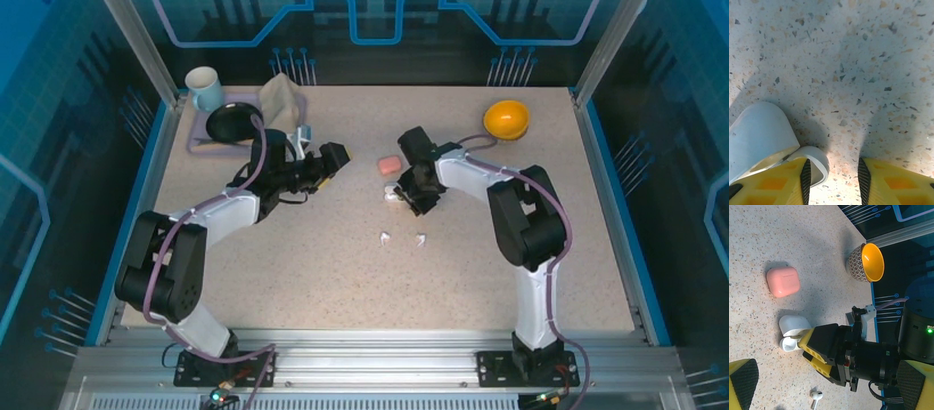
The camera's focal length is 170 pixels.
> Estimate depth: the shut pink case at 783,280.
A. 64.2 centimetres B. 15.2 centimetres C. 39.7 centimetres D. 24.5 centimetres
D
> Estimate depth: the orange bowl at 867,262.
A. 32.8 centimetres B. 53.0 centimetres C. 20.3 centimetres
B
> Estimate depth: the point at 772,279.
A. 44.6 centimetres B. 84.6 centimetres C. 23.5 centimetres D. 12.4 centimetres
C
> Estimate depth: the point at 924,334.
A. 37.5 centimetres B. 18.0 centimetres C. 78.4 centimetres D. 8.6 centimetres
B
